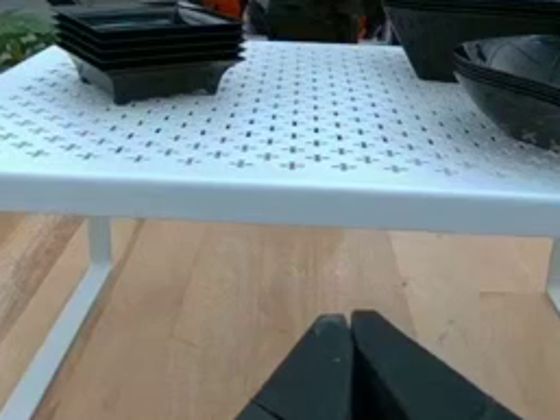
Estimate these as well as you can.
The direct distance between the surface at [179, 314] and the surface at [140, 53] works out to 18.3cm.
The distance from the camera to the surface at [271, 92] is 32.8cm.
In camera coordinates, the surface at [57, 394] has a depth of 35.7cm.
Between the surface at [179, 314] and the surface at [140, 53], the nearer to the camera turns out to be the surface at [140, 53].
